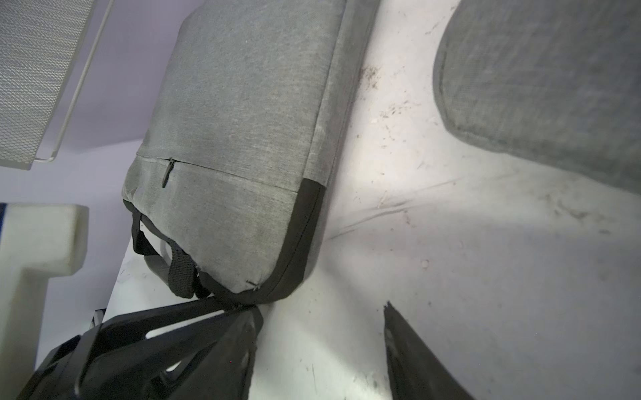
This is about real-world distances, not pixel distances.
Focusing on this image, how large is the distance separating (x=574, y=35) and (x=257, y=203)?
141mm

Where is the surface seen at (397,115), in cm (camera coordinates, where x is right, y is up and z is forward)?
(4.7, 4.5, 13.1)

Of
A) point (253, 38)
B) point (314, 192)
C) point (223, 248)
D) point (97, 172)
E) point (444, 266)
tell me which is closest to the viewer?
point (444, 266)

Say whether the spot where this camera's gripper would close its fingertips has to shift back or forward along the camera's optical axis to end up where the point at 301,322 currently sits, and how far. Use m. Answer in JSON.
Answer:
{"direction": "forward", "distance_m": 0.046}

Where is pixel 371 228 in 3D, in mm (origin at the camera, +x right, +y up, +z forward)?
(31, -16, 126)

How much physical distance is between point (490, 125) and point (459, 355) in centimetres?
8.5

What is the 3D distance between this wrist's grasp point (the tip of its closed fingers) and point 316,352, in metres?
0.049

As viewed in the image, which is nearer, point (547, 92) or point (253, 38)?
point (547, 92)

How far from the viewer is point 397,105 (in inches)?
5.22

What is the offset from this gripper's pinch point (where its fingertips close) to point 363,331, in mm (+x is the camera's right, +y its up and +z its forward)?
(24, -15, 22)

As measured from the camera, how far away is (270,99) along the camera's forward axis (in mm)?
147

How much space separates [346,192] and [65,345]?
20.5 cm

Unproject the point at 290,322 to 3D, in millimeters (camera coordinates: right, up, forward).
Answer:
(-17, -76, 146)

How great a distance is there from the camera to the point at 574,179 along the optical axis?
0.082 meters

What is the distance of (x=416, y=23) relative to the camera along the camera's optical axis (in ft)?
0.454

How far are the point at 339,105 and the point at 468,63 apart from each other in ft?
0.214

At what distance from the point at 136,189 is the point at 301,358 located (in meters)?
0.276

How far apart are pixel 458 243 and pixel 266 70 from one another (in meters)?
0.152

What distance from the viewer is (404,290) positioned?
110mm

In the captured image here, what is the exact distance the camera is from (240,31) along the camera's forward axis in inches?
7.59

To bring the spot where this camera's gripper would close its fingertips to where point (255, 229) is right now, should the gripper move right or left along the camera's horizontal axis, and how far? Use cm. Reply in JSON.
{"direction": "left", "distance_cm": 3.8}

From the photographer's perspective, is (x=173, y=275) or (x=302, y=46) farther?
(x=173, y=275)

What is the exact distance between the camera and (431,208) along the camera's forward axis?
0.109 m

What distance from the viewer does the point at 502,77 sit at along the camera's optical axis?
78 mm

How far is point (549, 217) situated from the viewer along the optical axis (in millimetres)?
84

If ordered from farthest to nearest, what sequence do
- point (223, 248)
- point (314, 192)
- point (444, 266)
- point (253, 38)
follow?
point (253, 38) > point (223, 248) > point (314, 192) > point (444, 266)

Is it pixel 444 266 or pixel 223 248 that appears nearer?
pixel 444 266
